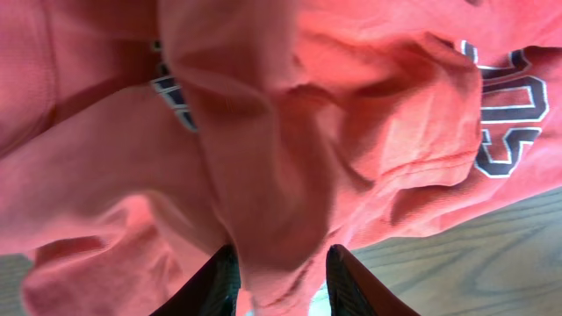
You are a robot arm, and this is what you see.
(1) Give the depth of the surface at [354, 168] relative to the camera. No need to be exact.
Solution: 13cm
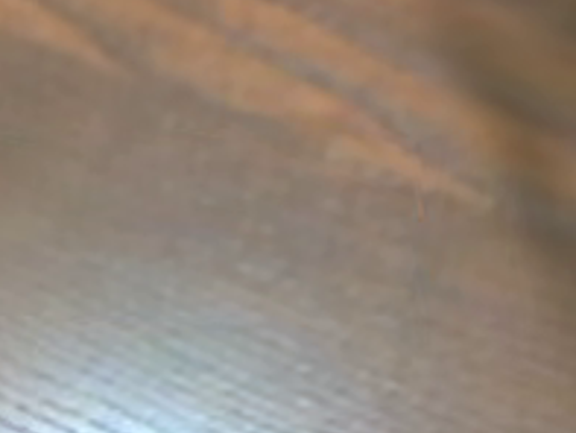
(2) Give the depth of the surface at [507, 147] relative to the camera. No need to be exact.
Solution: 24cm
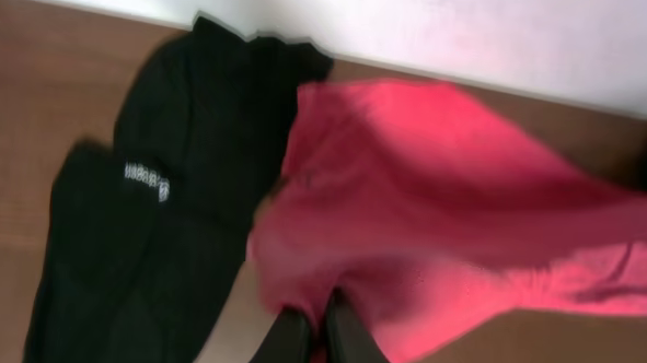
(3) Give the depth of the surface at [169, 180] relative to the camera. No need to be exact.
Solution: 46cm
